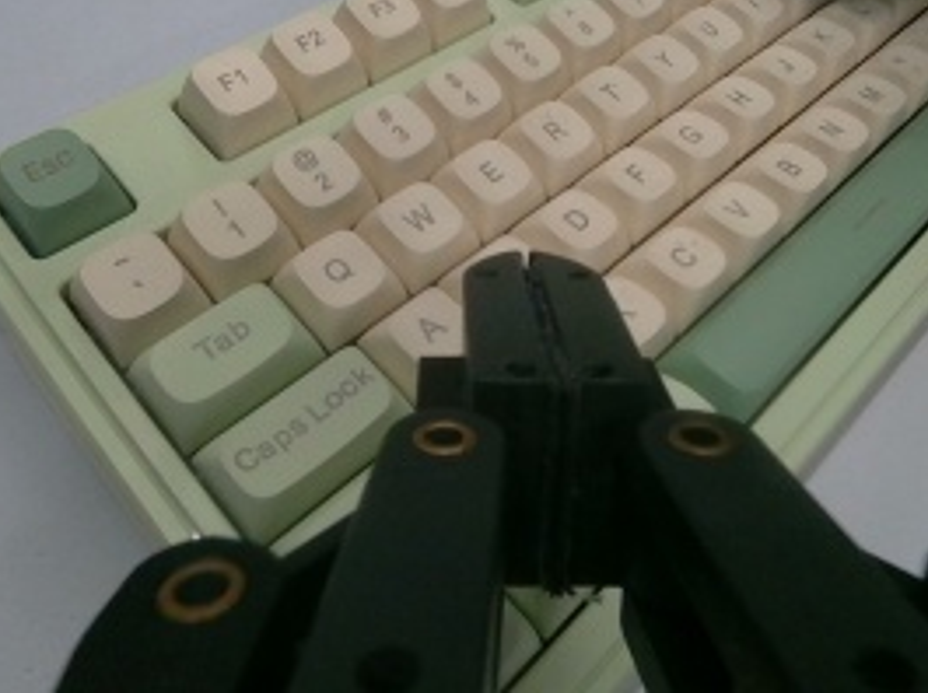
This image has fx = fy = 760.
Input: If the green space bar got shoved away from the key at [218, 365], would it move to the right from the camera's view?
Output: Yes.
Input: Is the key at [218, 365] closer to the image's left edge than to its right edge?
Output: Yes.
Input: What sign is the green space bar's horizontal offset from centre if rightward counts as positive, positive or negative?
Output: Positive.
